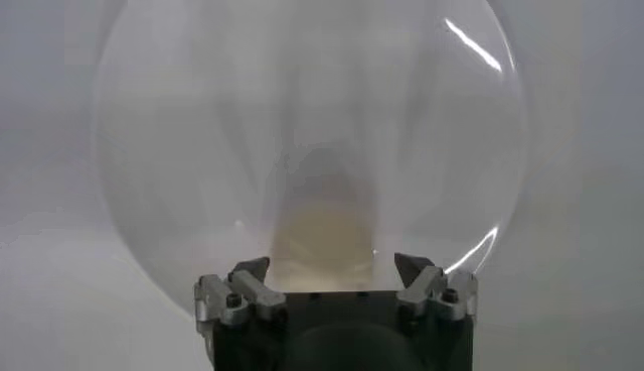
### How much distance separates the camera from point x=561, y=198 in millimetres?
293 mm from the camera.

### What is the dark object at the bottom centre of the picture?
A robotic gripper

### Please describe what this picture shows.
The picture shows a large, round, glossy dish on a pale surface, with a pale beige patch near its lower middle and a dark gripper with metallic joints in front of it.

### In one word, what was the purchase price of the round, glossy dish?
Unknown

